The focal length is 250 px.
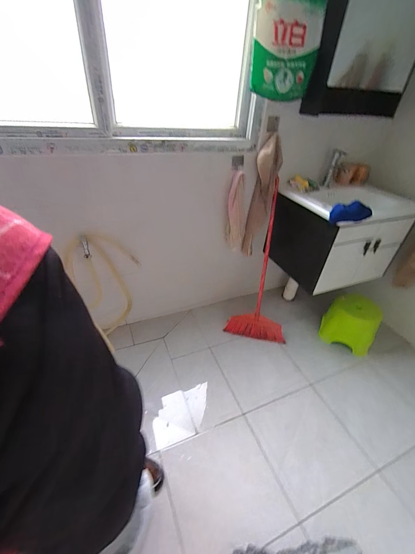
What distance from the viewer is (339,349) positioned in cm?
145.9

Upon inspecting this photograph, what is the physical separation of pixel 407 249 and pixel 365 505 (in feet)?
3.85

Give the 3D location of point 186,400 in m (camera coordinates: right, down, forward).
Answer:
(-0.098, 0.572, 1.182)

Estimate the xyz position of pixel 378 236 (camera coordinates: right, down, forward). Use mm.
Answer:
(818, -192, 1219)

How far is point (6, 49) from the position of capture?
2.956ft

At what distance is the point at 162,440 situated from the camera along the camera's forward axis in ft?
3.36

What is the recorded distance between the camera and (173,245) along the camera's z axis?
1.65 m

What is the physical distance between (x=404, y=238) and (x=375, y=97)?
0.67 metres

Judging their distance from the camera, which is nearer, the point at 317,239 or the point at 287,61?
the point at 287,61

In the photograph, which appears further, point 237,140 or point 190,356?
point 190,356

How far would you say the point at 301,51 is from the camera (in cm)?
103.2

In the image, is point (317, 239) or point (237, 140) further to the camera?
point (317, 239)

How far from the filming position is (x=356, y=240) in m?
1.18

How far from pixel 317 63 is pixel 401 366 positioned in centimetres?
153.8

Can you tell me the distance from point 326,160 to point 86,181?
4.177ft

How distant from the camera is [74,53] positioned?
0.86 m

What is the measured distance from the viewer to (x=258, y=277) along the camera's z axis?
1.68m

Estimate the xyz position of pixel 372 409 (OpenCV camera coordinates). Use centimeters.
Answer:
(76.6, 61.4, 118.5)

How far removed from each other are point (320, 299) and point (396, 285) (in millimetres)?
421

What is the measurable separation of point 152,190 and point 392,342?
160.9 cm

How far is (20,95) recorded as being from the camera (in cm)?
107.4
